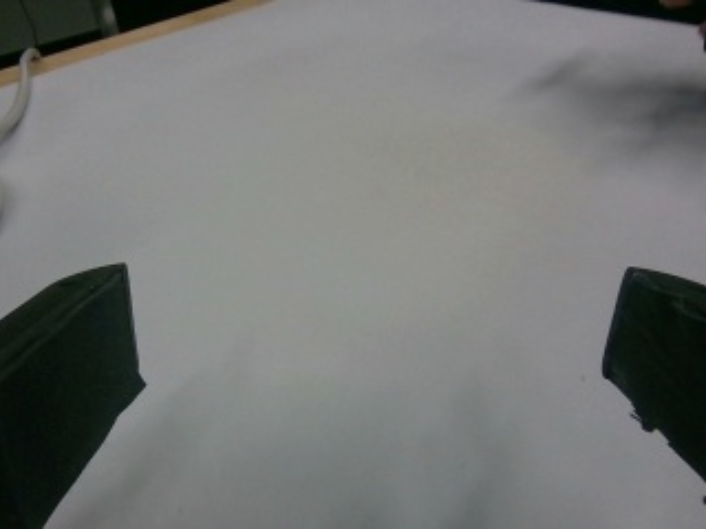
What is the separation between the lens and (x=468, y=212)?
0.850 ft

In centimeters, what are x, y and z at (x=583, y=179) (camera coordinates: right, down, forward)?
(13.4, -4.9, 28.6)

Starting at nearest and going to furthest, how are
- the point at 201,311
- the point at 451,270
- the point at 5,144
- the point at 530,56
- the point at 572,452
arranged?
1. the point at 572,452
2. the point at 201,311
3. the point at 451,270
4. the point at 5,144
5. the point at 530,56

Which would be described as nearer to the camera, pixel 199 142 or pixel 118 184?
pixel 118 184

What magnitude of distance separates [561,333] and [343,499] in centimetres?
11.2

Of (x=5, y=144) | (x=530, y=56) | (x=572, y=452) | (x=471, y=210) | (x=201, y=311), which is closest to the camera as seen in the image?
(x=572, y=452)

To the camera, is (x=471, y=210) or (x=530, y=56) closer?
(x=471, y=210)

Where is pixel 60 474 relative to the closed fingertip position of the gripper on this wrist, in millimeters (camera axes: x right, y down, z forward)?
(-45, 23, -47)

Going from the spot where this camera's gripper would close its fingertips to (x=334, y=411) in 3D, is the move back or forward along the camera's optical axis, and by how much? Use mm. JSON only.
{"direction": "forward", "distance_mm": 55}

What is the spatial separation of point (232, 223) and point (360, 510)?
15.2cm

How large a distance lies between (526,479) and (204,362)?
0.119 m

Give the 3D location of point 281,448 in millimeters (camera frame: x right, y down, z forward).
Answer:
(-24, 61, 158)

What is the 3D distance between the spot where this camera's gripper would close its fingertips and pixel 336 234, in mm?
130

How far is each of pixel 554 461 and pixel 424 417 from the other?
43 millimetres

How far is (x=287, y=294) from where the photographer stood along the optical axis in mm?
210

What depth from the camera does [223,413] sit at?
166 mm

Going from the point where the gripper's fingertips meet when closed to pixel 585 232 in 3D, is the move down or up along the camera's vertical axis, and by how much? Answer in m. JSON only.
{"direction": "up", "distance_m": 0.024}

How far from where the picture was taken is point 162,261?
222 mm

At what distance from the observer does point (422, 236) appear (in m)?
0.242

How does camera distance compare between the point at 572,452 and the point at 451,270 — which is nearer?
the point at 572,452

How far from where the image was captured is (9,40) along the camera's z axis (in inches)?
55.34

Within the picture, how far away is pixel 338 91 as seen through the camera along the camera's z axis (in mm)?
368

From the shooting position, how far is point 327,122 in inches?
13.03

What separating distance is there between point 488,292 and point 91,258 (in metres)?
0.185

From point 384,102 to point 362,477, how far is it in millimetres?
278

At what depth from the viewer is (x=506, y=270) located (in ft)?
0.746

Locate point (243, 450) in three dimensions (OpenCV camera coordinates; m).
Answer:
(-0.036, 0.062, 0.157)
